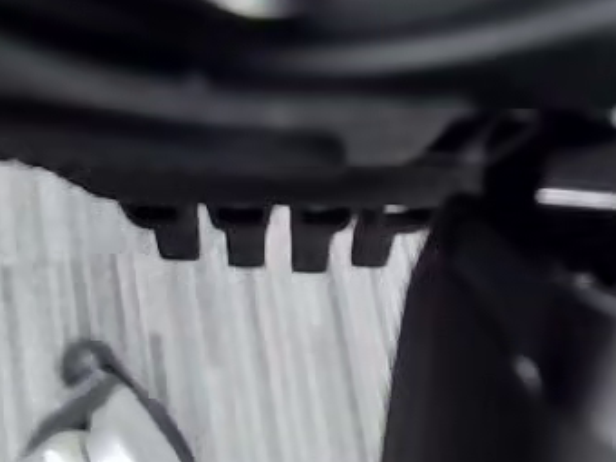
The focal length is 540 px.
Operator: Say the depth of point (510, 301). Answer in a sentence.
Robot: The depth is 4.4cm.
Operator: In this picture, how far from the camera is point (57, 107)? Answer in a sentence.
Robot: Point (57, 107) sits about 4.5cm away.
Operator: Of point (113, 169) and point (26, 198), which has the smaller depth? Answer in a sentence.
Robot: Point (113, 169) is closer to the camera.
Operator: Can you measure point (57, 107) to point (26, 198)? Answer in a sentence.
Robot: It's about 48.3cm.
